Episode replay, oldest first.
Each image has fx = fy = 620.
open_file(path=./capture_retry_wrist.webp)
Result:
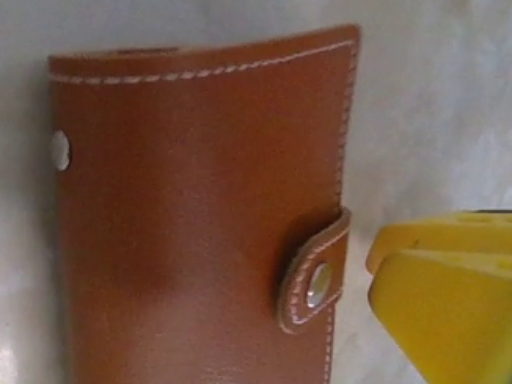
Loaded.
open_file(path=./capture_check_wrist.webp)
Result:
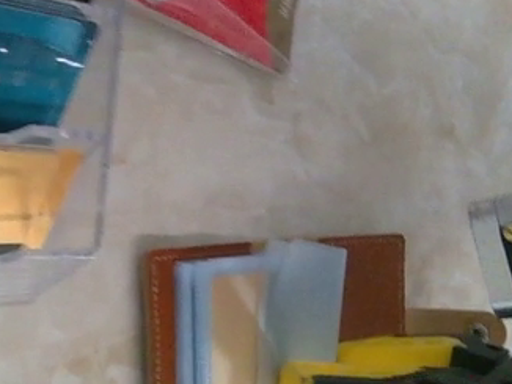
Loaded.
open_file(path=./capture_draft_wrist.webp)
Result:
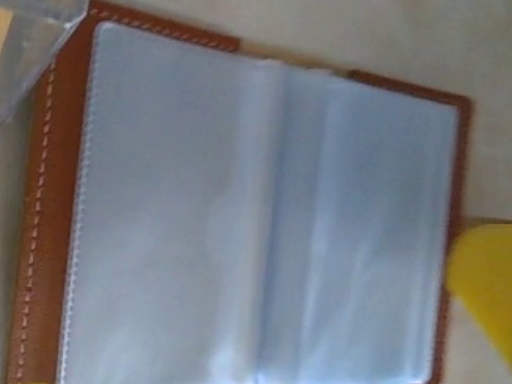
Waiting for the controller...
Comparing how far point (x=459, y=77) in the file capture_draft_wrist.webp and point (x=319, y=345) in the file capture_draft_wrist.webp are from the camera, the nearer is point (x=319, y=345) in the file capture_draft_wrist.webp.
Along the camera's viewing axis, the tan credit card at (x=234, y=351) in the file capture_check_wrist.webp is 25.0 cm out.
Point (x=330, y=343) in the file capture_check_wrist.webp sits 28.9 cm from the camera.
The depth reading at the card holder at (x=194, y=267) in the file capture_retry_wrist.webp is 11.0 cm.
